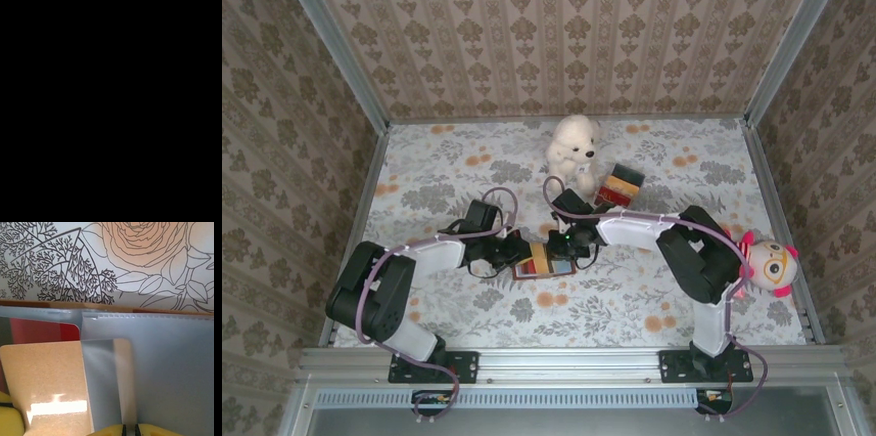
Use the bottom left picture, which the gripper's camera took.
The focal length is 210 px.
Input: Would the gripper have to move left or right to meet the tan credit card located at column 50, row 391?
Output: Left.
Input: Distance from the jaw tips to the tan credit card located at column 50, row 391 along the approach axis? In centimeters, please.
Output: 0.6 centimeters ahead.
